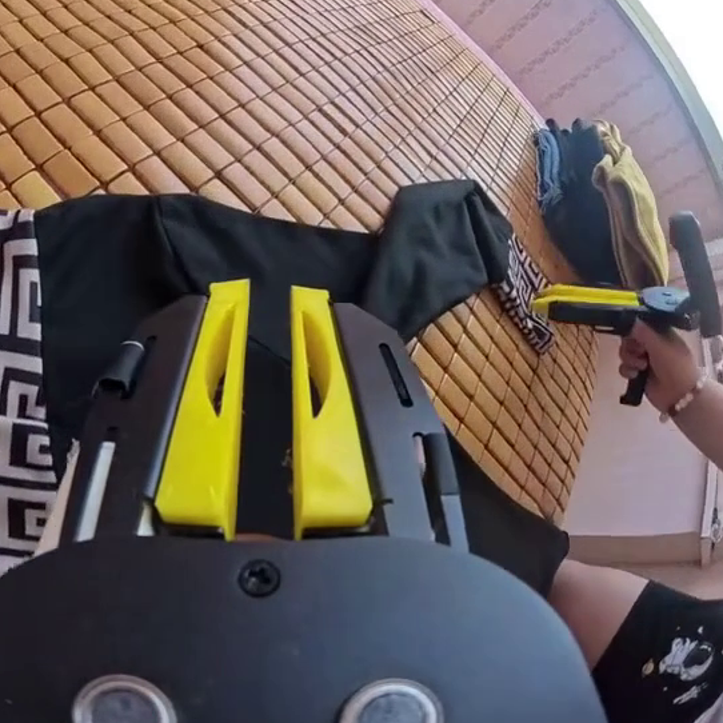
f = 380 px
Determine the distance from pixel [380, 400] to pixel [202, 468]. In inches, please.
Straight line: 1.6 in.

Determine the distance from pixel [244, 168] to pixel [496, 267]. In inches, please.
Straight line: 10.2 in.

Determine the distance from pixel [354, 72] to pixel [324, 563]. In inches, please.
Straight line: 16.9 in.

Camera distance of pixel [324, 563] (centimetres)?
Looks like 5.5 cm.

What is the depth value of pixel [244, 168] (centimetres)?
About 23.0 cm from the camera.

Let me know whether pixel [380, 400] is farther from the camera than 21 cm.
no

